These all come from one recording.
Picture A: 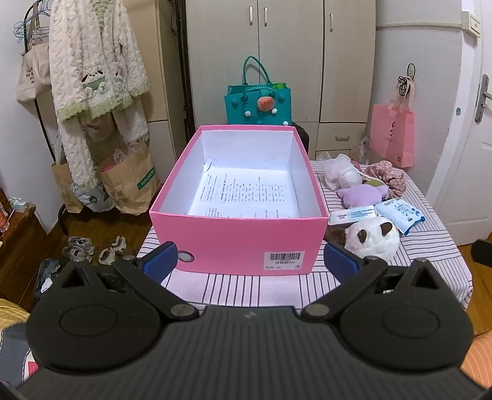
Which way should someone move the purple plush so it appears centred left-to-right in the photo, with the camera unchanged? left
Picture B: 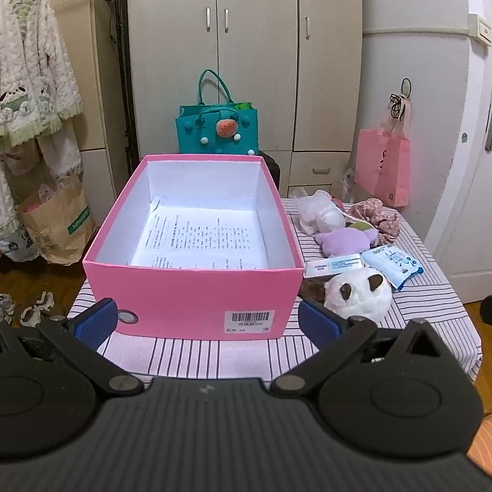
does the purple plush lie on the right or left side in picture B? right
